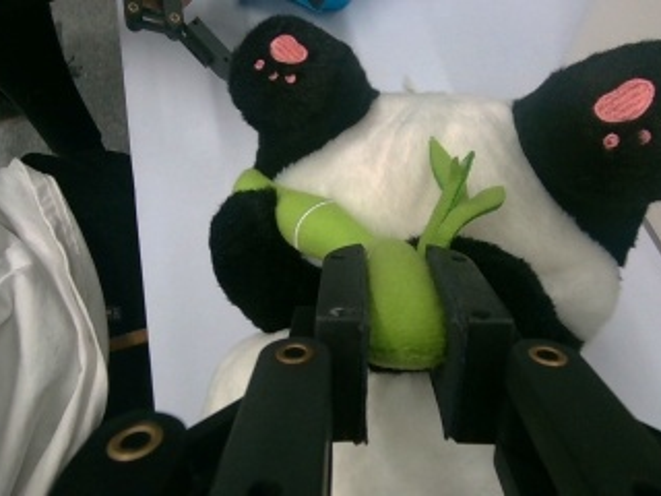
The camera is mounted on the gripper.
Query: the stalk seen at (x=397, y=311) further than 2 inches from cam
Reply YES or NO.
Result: YES
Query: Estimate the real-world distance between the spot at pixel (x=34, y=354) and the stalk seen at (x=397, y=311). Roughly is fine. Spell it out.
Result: fourteen inches
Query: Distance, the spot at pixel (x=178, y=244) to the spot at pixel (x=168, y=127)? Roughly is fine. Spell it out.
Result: four inches
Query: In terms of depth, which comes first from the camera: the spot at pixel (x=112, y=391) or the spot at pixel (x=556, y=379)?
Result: the spot at pixel (x=556, y=379)
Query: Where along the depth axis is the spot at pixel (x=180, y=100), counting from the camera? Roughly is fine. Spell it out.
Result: fifteen inches
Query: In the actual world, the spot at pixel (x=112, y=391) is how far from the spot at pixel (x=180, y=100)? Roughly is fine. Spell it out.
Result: ten inches
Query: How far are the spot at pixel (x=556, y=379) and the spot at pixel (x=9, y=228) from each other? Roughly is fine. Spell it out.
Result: seventeen inches
